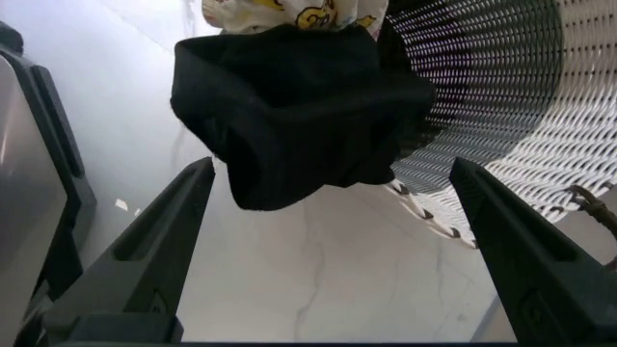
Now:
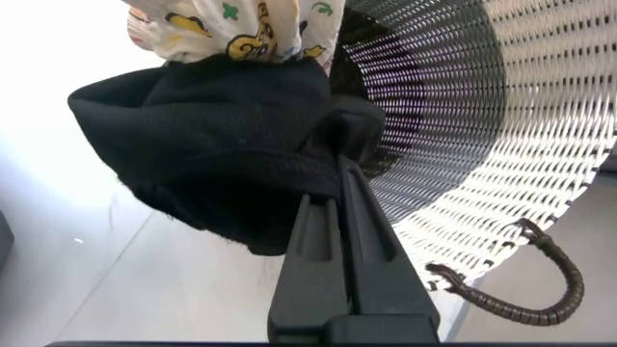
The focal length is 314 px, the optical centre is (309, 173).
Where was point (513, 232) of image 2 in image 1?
[562, 198]
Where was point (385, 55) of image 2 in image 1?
[430, 24]
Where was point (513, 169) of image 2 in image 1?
[566, 137]
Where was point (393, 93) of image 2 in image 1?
[438, 64]
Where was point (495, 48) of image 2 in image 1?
[552, 9]
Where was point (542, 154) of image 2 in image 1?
[601, 121]
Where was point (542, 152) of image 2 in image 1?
[601, 119]
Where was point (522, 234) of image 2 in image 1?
[572, 200]
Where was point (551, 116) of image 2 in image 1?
[614, 80]
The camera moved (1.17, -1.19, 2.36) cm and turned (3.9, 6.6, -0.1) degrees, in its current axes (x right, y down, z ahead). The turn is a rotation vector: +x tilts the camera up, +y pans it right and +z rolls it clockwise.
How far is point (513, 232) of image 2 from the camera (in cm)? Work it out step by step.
Same point in image 1: (562, 198)
Lens distortion: small
Without the rotation = (562, 198) rotated by (-3.9, -6.6, 0.1) degrees = (509, 217)
Shift in y = 217 - 232 = -15 px
Pixels from centre = 217 - 173 = 44 px
Depth = (focal length * move down - pixels from centre * move ahead) / shift = (314 * (-1.19) - 44 * 2.36) / (-15) = (-373.66 - 103.84) / (-15) = -477.5 / (-15) = 31.8 cm
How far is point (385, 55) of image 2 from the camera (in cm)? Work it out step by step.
Same point in image 1: (430, 24)
Lens distortion: small
Without the rotation = (430, 24) rotated by (-3.9, -6.6, 0.1) degrees = (387, 54)
Shift in x = 387 - 385 = 2 px, too small to triangulate
Estimated depth: about 58.9 cm
